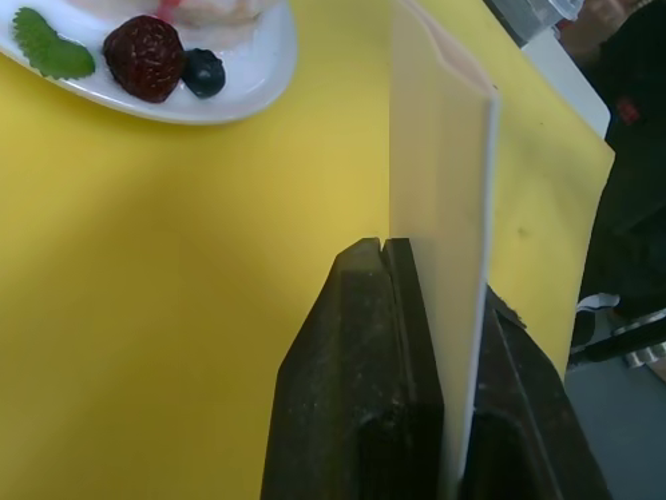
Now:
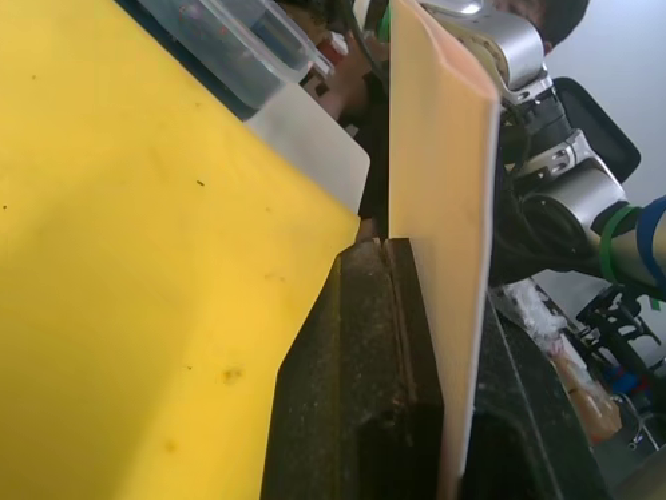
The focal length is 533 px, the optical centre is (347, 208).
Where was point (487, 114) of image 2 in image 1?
on the gripper
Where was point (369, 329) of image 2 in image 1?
on the gripper
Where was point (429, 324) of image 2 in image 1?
on the gripper
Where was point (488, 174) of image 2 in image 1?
on the gripper
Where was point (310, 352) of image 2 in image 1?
on the gripper
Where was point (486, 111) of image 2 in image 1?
on the gripper
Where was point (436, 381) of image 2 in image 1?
on the gripper
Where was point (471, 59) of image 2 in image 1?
on the gripper
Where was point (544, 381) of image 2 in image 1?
on the gripper
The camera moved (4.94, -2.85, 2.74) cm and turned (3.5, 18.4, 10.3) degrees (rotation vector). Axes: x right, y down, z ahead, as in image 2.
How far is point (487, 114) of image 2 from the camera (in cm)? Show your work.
Match in image 1: it moves with the camera, so can't triangulate
Estimated depth ≈ 5.4 cm
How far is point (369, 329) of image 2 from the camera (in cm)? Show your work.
Match in image 1: it moves with the camera, so can't triangulate
Estimated depth ≈ 6.5 cm
